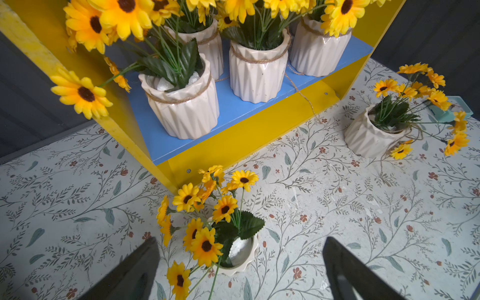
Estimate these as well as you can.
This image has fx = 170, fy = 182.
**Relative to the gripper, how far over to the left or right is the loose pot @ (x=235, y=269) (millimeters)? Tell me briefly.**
6 millimetres left, roughly.

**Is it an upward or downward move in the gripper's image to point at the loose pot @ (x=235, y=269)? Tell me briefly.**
Down, in the image.

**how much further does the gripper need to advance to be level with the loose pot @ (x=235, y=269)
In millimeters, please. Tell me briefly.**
Approx. 71 millimetres.

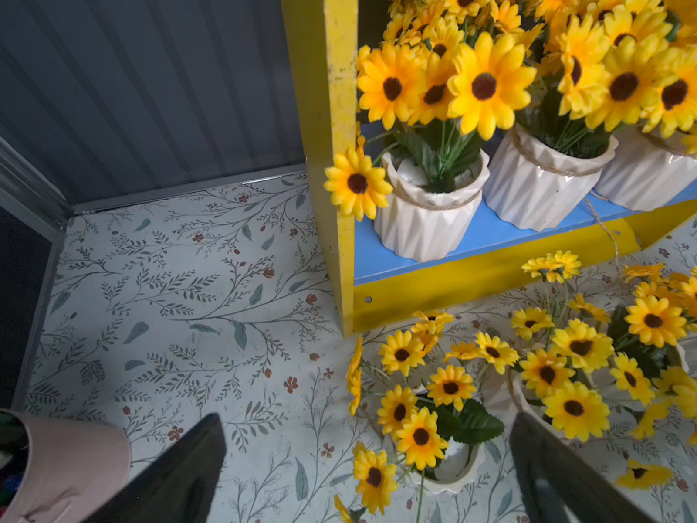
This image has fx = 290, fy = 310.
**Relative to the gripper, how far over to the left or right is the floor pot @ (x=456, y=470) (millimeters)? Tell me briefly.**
80 millimetres right, roughly.

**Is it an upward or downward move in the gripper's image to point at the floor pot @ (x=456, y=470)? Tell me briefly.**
Down, in the image.

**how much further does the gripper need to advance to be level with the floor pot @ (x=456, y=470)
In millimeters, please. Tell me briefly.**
Approx. 92 millimetres.

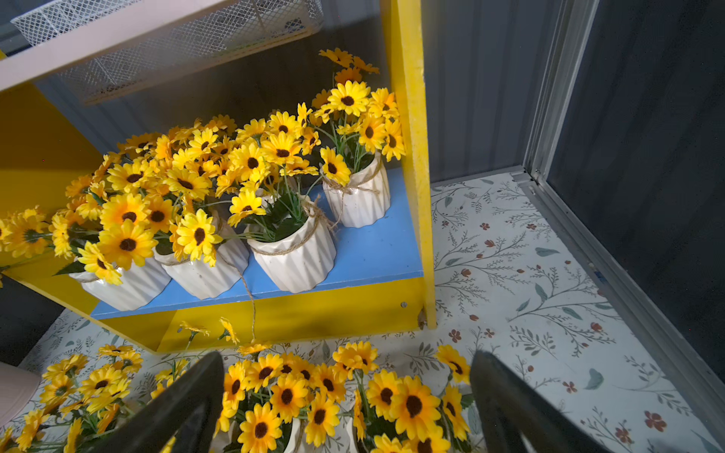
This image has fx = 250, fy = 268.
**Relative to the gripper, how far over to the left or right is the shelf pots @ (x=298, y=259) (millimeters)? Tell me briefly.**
61 millimetres left, roughly.

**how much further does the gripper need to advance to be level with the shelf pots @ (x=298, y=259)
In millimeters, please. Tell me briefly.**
Approx. 171 millimetres.

